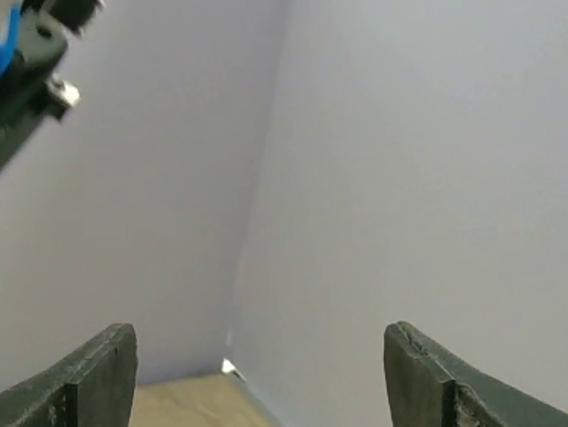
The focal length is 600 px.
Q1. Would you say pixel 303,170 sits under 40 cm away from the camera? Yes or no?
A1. no

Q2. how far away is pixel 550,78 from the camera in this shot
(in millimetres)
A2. roughly 594 mm

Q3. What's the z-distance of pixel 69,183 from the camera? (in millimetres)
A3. roughly 796 mm

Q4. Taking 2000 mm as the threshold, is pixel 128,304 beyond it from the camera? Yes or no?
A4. no

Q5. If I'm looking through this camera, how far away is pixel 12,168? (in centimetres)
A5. roughly 74.8 cm

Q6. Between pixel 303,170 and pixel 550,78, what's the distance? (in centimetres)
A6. roughly 37.6 cm

